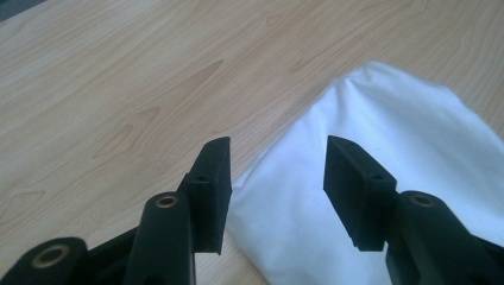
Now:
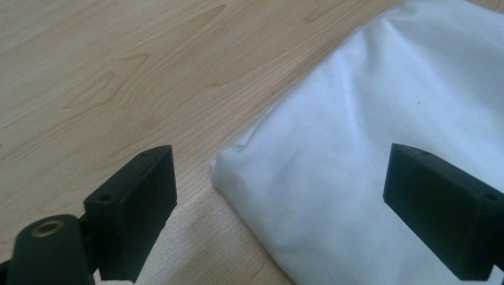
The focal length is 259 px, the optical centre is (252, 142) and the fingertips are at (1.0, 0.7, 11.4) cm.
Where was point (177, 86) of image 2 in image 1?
[184, 134]
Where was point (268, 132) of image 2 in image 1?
[260, 174]
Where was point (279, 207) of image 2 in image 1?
[268, 238]
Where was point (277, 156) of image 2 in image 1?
[267, 196]
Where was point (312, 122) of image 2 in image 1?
[295, 166]
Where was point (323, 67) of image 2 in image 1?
[304, 118]
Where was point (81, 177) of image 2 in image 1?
[109, 216]
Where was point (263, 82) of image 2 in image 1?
[256, 128]
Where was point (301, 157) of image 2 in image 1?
[286, 196]
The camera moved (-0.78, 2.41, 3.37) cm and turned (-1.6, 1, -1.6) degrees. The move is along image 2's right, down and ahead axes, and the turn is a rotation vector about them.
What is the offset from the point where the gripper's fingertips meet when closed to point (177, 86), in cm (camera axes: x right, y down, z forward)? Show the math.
Same point in image 1: (184, 134)
Lens distortion: small
Without the rotation = (184, 134) rotated by (1.6, -1, 1.6) degrees = (179, 125)
Parallax in y = 125 - 86 = 39 px
Pixels from centre = 125 - 142 = -17 px
Depth = (focal length × move down - pixels from centre × move ahead) / parallax = (259 × 2.41 - (-17) × 3.37) / 39 = (624.19 - (-57.29)) / 39 = 681.48 / 39 = 17.5 cm
Right of the camera = (x - centre x) × depth / focal length = (177 - 252) × 17.5 / 259 = -5.1 cm
Down from the camera = (y - centre y) × depth / focal length = (86 - 142) × 17.5 / 259 = -3.8 cm
From the fingertips = (right, down, depth) - fingertips = (-5.1, -3.8, 17.5) - (1.0, 0.7, 11.4) = (-6.1, -4.5, 6.1) cm
Between the fingers? no
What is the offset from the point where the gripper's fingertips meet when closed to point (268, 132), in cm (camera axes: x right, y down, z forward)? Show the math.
Same point in image 1: (260, 174)
Lens distortion: small
Without the rotation = (260, 174) rotated by (1.6, -1, 1.6) degrees = (255, 167)
Parallax in y = 167 - 132 = 35 px
Pixels from centre = 167 - 142 = 25 px
Depth = (focal length × move down - pixels from centre × move ahead) / parallax = (259 × 2.41 - 25 × 3.37) / 35 = (624.19 - 84.25) / 35 = 539.94 / 35 = 15.4 cm
Right of the camera = (x - centre x) × depth / focal length = (268 - 252) × 15.4 / 259 = 1.0 cm
Down from the camera = (y - centre y) × depth / focal length = (132 - 142) × 15.4 / 259 = -0.6 cm
From the fingertips = (right, down, depth) - fingertips = (1.0, -0.6, 15.4) - (1.0, 0.7, 11.4) = (0.0, -1.3, 4.0) cm
Between the fingers? no
